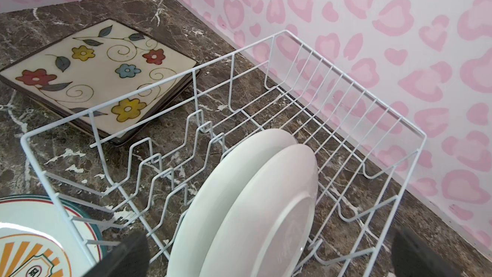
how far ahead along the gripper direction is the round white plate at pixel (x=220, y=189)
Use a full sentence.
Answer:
The remaining forward travel before the fingers are even with the round white plate at pixel (x=220, y=189) is 9.2cm.
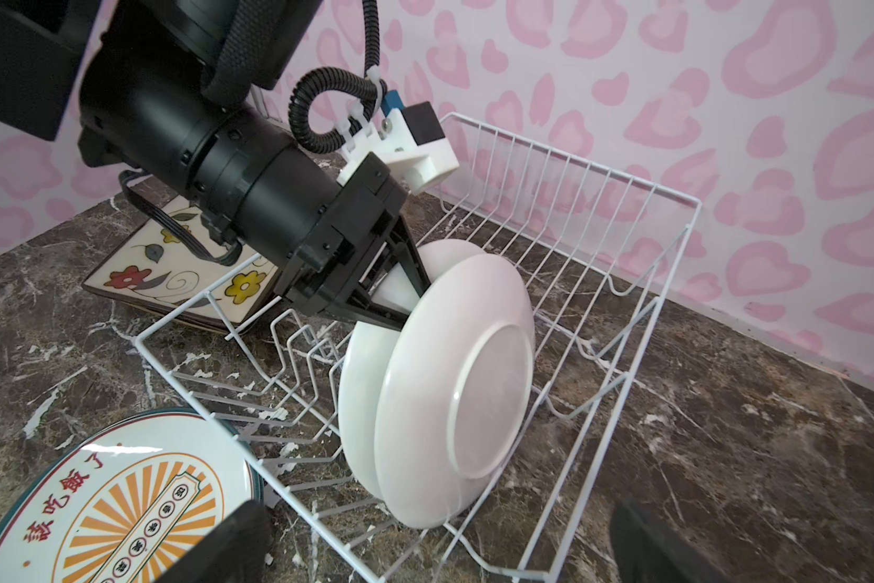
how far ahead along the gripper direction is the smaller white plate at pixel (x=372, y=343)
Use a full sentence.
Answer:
The remaining forward travel before the fingers are even with the smaller white plate at pixel (x=372, y=343) is 12.2cm.
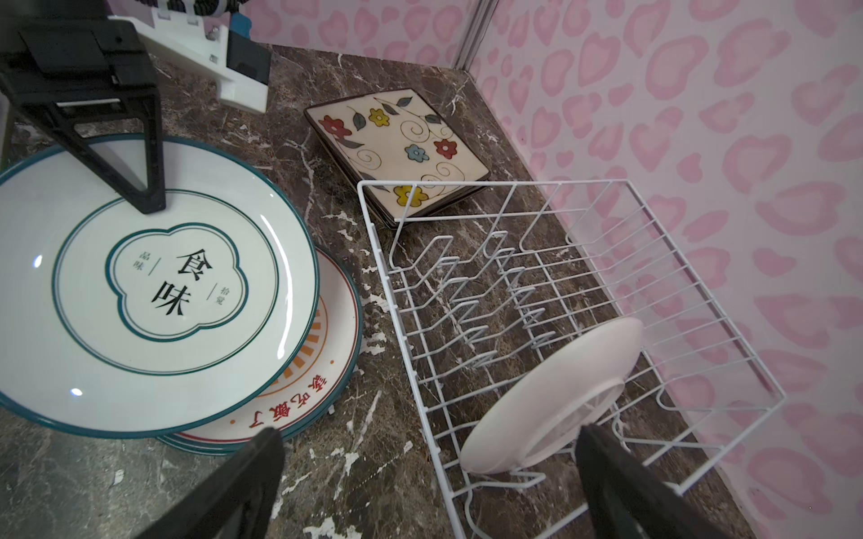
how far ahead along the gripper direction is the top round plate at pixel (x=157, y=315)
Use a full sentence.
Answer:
The remaining forward travel before the fingers are even with the top round plate at pixel (x=157, y=315) is 12.1cm.
